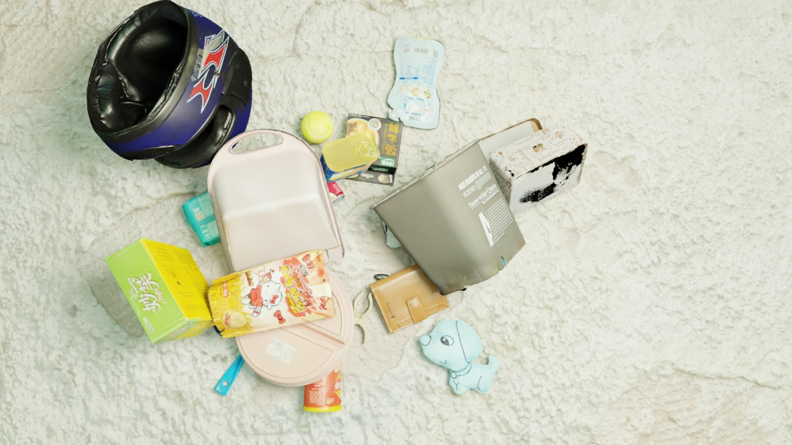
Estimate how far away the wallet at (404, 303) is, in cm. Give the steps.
Endpoints: (385, 324), (446, 297)
True size ≈ 13.0 cm
Size in pixels = √((446 - 385)² + (324 - 297)²) = 67 px
Focal length ≈ 570 px
Depth = focal length · true size / size in pixels = 570 · 13.0 / 67 = 110.6 cm
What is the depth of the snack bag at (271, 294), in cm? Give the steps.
Endpoints: (210, 306), (329, 282)
True size ≈ 21.5 cm
Size in pixels = √((329 - 210)² + (306 - 282)²) = 121 px
Depth = focal length · true size / size in pixels = 570 · 21.5 / 121 = 101.3 cm
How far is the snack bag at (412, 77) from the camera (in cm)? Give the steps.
Endpoints: (418, 37), (410, 127)
True size ≈ 18.8 cm
Size in pixels = √((418 - 410)² + (127 - 37)²) = 90 px
Depth = focal length · true size / size in pixels = 570 · 18.8 / 90 = 119.1 cm
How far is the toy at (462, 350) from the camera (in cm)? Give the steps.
Endpoints: (435, 325), (488, 391)
True size ≈ 16.3 cm
Size in pixels = √((488 - 435)² + (391 - 325)²) = 85 px
Depth = focal length · true size / size in pixels = 570 · 16.3 / 85 = 109.3 cm
